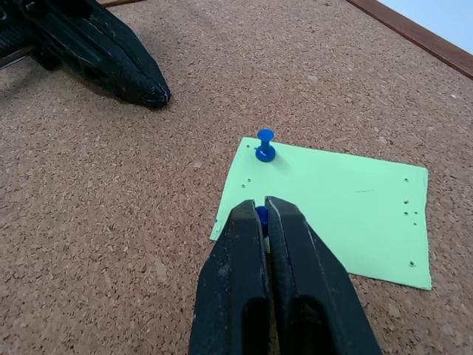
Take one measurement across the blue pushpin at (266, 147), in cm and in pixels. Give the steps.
Actual span ≈ 1.4 cm
Edge pixels: (266, 129), (266, 161)
Span in the image = 161 - 129 = 32 px
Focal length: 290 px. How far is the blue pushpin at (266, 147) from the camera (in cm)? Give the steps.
Depth = focal length * actual span / span in the image = 290 * 1.4 / 32 = 12.7 cm
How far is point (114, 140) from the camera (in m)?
0.14
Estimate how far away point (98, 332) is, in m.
0.09
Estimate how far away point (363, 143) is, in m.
0.13
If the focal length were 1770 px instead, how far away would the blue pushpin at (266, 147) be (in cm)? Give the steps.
Depth = focal length * actual span / span in the image = 1770 * 1.4 / 32 = 77.4 cm
